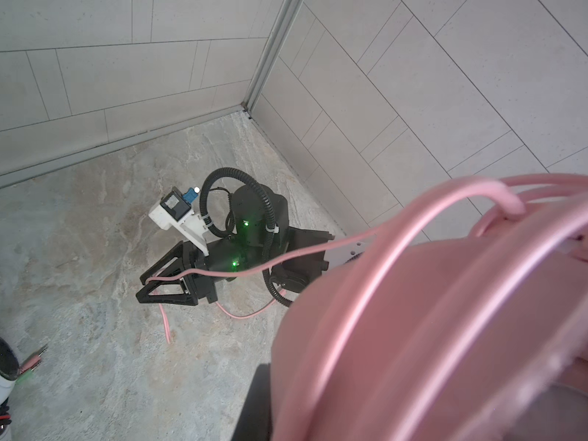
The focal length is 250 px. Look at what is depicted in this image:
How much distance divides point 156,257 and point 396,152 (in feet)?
2.086

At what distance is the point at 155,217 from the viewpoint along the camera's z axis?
0.972 ft

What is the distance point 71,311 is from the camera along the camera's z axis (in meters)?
0.372

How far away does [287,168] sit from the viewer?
31.90 inches

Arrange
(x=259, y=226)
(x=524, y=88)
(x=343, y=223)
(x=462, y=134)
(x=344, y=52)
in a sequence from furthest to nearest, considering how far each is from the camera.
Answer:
1. (x=343, y=223)
2. (x=344, y=52)
3. (x=462, y=134)
4. (x=524, y=88)
5. (x=259, y=226)

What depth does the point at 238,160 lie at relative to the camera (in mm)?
713

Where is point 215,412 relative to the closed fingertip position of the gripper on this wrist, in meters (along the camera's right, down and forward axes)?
(-0.133, 0.270, 0.329)

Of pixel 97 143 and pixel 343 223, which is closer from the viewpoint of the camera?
pixel 97 143

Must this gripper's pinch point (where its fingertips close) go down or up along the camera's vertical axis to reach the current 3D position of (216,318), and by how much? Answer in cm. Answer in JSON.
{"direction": "down", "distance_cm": 13.6}

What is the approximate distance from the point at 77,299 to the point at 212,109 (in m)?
0.589

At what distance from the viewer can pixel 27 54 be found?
0.335m

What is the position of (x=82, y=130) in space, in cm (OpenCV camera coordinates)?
(-44.1, -17.5, 48.3)

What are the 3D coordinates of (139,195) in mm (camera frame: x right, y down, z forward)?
(-342, -51, 516)

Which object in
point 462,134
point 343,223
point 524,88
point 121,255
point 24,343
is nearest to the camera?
point 24,343

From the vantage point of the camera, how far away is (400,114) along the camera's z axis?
64.8cm

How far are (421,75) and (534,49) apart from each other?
0.172 metres

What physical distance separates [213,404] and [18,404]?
0.924 feet

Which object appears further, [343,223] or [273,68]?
[343,223]

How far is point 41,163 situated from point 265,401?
2.125ft

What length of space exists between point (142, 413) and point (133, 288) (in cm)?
19.7

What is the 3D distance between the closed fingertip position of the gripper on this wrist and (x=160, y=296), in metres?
0.300

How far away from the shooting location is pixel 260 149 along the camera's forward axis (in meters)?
0.782

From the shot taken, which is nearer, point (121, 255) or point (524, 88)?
point (121, 255)

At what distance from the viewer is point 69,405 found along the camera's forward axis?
32.4 centimetres

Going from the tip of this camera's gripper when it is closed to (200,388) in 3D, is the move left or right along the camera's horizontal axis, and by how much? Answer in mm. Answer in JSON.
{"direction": "left", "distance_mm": 162}

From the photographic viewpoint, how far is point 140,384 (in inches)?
14.92

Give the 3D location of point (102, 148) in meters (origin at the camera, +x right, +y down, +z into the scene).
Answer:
(-0.431, -0.152, 0.522)
